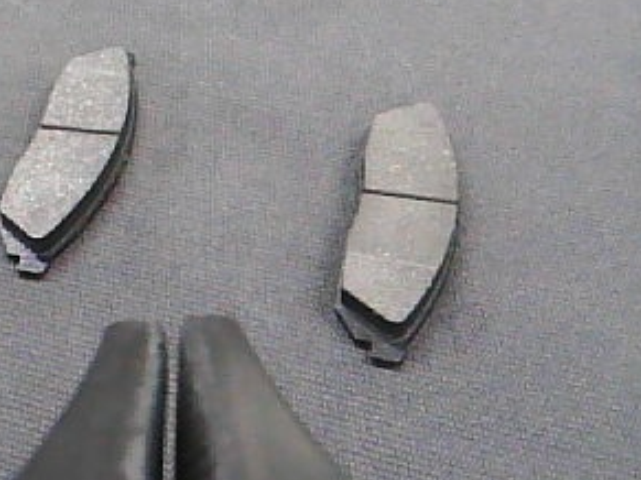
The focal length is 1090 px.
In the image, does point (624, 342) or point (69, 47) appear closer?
point (624, 342)

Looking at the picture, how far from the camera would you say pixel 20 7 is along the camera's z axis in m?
0.465

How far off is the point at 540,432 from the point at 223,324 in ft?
0.789

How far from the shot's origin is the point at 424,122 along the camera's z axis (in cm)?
40.7

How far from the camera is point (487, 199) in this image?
0.400 metres

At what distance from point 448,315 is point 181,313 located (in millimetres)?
87

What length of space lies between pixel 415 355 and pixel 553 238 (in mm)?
69

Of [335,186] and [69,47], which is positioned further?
[69,47]

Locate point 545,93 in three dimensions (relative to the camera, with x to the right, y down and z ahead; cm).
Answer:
(8.6, -5.7, 43.5)

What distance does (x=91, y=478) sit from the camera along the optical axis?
3.43 inches

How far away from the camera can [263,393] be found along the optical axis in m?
0.105

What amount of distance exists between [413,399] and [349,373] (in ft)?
0.069

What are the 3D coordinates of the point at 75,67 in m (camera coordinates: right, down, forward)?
(-0.097, -0.069, 0.425)

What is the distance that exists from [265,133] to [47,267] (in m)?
0.100

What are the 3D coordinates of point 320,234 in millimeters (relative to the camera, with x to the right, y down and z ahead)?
(0, -2, 389)

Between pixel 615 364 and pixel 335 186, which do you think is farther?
pixel 335 186

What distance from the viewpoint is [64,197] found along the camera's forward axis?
15.03 inches

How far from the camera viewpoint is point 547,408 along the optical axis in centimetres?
34.9

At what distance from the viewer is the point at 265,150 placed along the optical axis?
41.4cm

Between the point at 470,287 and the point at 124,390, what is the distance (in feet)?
0.920

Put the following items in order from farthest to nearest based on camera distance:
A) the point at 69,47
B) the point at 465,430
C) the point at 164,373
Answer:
the point at 69,47 → the point at 465,430 → the point at 164,373

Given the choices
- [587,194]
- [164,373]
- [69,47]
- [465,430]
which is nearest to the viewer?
[164,373]

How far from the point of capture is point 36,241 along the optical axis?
37.2 cm
